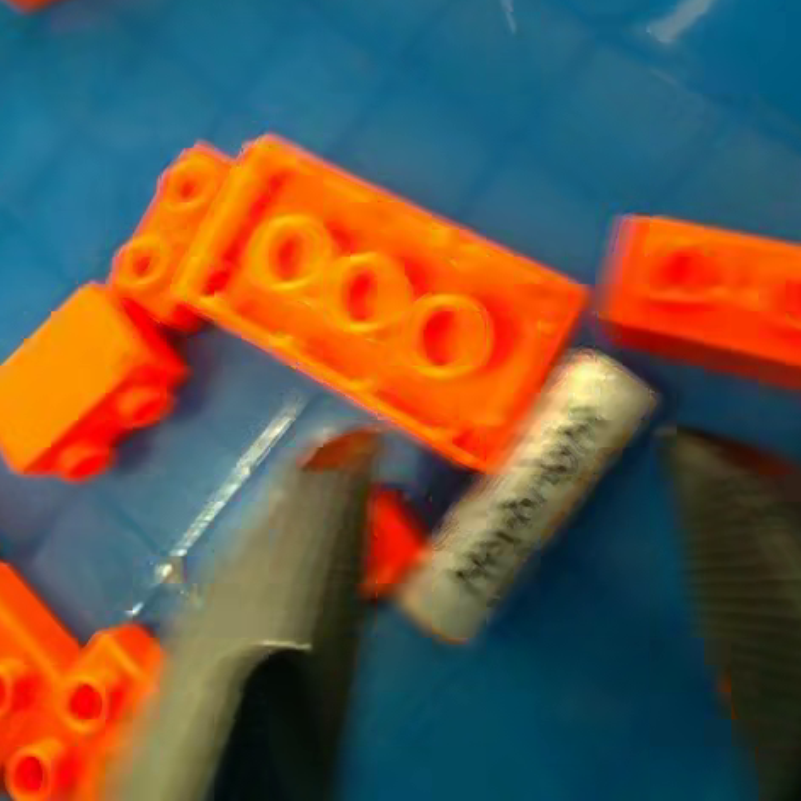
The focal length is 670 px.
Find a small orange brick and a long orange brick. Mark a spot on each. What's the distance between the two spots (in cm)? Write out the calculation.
Small orange brick: pixel (56, 385), depth ≈ 12.6 cm
Long orange brick: pixel (373, 315), depth ≈ 11.3 cm
Gap in the image plane ≈ 6.2 cm
Depth gap = 12.6 − 11.3 = 1.3 cm
Distance = √(gap in the image plane² + depth gap²) = √(6.2² + 1.3²) = 6.3 cm
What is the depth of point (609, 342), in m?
0.11
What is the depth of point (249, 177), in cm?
12.1
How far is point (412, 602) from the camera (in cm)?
10.7
